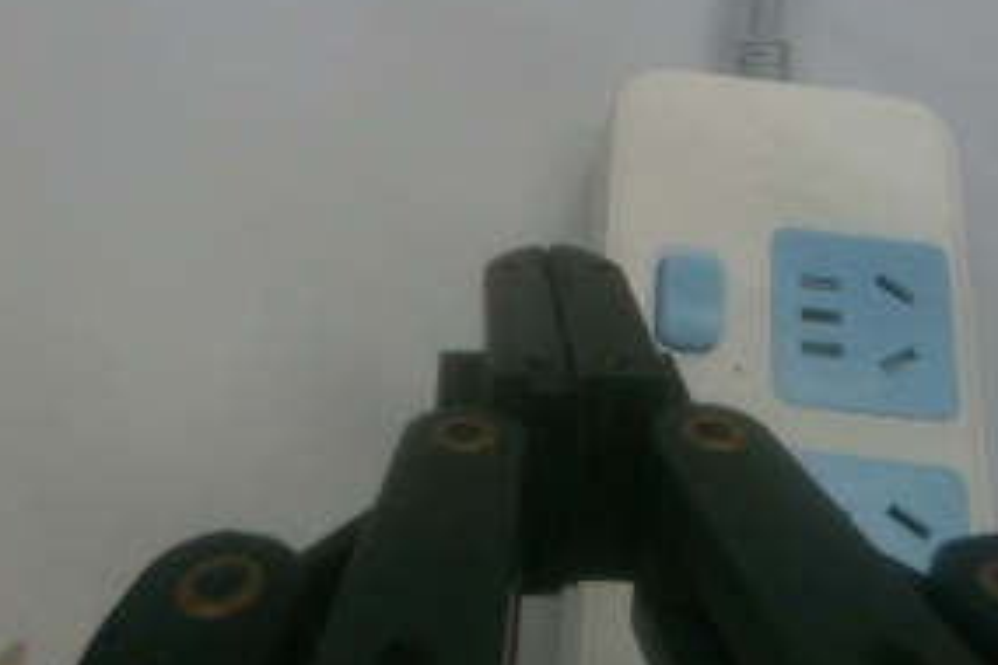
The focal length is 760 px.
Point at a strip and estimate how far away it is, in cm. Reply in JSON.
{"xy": [789, 169], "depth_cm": 15.2}
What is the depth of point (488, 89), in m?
0.188
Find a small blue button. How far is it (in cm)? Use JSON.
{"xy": [691, 299], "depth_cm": 14.2}
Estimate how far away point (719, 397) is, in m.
0.137
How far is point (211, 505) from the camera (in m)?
0.157
